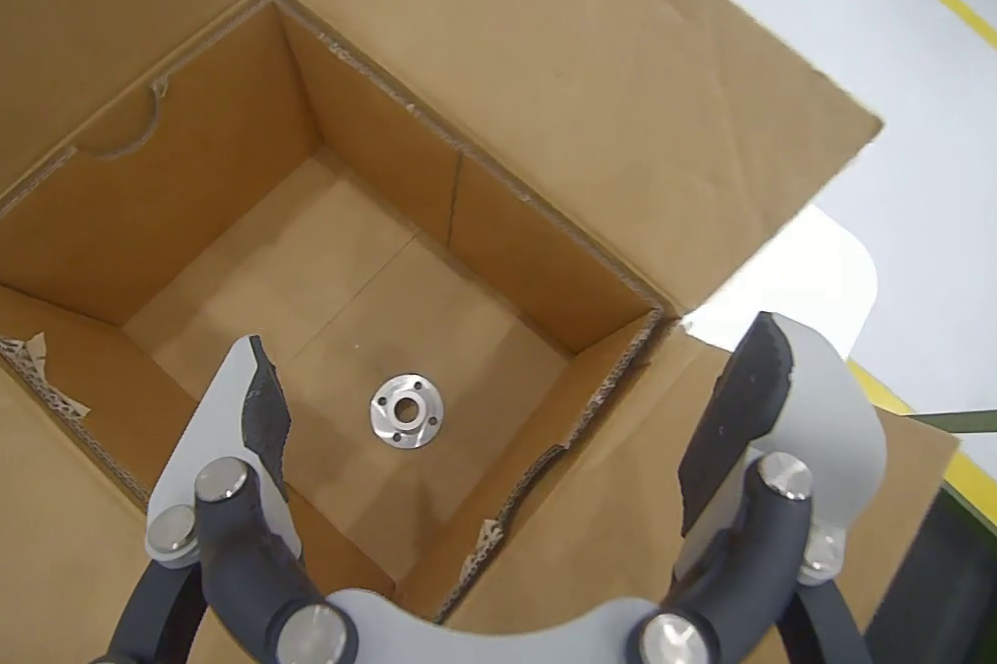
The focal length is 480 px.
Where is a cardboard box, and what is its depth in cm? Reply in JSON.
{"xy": [483, 140], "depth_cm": 26.0}
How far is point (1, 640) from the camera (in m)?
0.157
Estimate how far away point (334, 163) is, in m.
0.412
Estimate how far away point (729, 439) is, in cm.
9.2
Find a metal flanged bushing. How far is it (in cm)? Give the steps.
Position in the image: (407, 408)
Edges: (407, 374), (407, 448)
Size in pixels = 448 − 374 = 74 px
Real size ≈ 5.6 cm
Depth = focal length × real size / size in pixels = 480 × 5.6 / 74 = 36.3 cm
